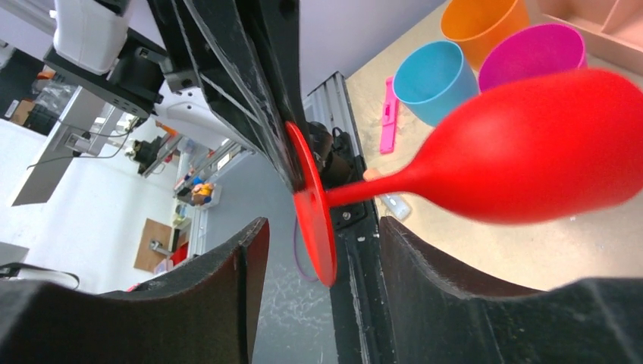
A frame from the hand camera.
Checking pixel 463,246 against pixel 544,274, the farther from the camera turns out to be pixel 463,246.
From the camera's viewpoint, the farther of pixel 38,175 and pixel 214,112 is pixel 38,175.
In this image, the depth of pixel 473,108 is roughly 154 mm.
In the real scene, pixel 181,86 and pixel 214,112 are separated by 23 mm, point to point.
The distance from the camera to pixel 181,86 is 184 mm.
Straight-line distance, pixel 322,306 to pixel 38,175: 962 mm.
